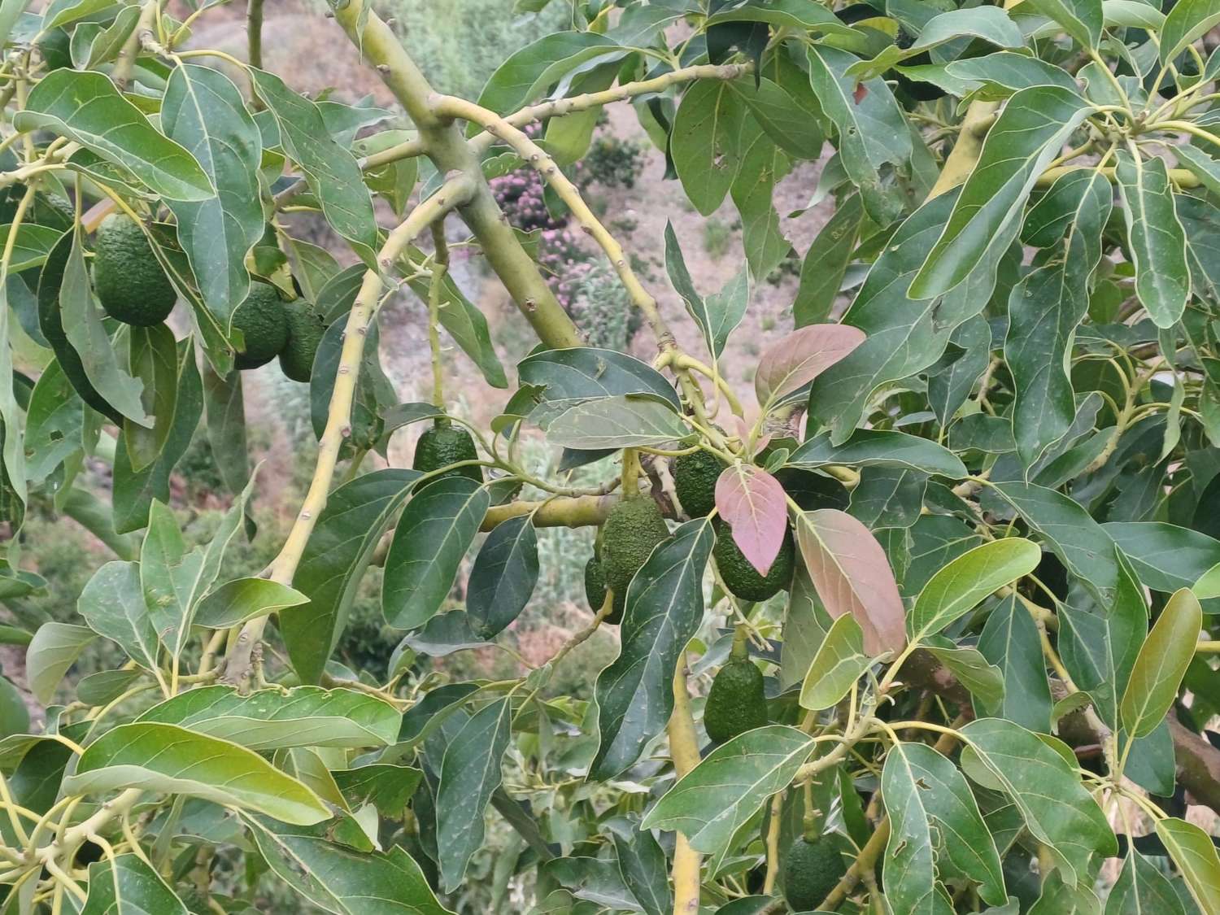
1. Does the camera see the branch at (x=342, y=405) at a greater distance than the green avocado fruit at (x=129, y=275)?
No
2. Depth check: is point (x=186, y=778) in front of the green leaf at (x=1053, y=317) from the camera's point of view?
Yes
3. How far is point (x=456, y=159) from where the picture was taken (m)?
1.241 meters
4. How far from the camera would you say the reddish-purple leaf at (x=853, y=576) is (m)?
0.976 meters
